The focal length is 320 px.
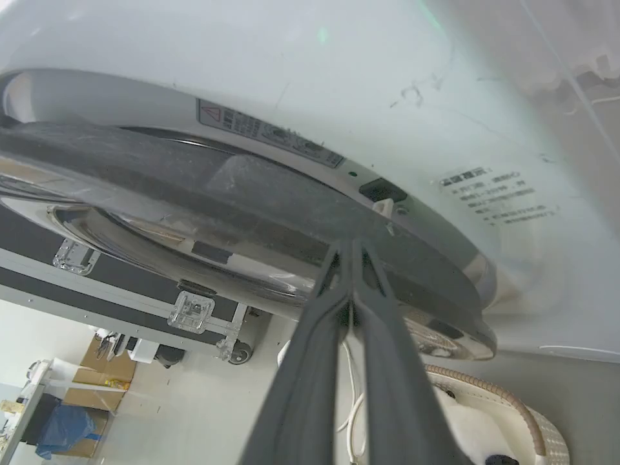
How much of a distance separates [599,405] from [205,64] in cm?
59.3

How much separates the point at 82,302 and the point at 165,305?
0.676ft

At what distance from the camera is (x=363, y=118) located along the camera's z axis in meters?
0.109

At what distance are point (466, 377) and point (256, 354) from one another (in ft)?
3.452

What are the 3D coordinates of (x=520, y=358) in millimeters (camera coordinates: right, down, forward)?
(351, 211, 491)

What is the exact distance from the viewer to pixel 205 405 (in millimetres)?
1498

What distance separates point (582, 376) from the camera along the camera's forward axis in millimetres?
411

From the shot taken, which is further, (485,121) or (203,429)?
(203,429)

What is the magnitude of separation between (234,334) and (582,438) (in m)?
0.989

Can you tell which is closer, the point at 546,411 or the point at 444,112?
the point at 444,112

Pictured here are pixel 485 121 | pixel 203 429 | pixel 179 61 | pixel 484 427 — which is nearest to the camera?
pixel 485 121

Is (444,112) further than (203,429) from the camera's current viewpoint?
No

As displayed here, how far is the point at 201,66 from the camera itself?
112 millimetres

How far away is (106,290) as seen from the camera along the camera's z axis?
94.8cm

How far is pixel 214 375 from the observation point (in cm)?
156.0

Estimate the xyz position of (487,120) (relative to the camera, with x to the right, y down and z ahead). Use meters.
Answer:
(0.054, -0.034, 0.091)

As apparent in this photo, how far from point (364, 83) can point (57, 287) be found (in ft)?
3.491

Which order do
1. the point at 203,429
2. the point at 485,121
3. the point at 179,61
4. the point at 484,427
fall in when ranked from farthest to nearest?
the point at 203,429 > the point at 484,427 > the point at 179,61 > the point at 485,121

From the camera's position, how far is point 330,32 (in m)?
0.085

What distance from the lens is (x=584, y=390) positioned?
0.404 m

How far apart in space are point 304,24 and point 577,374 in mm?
580

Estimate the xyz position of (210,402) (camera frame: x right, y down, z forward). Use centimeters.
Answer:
(-44.1, 76.2, 146.5)

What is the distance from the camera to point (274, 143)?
0.149 metres
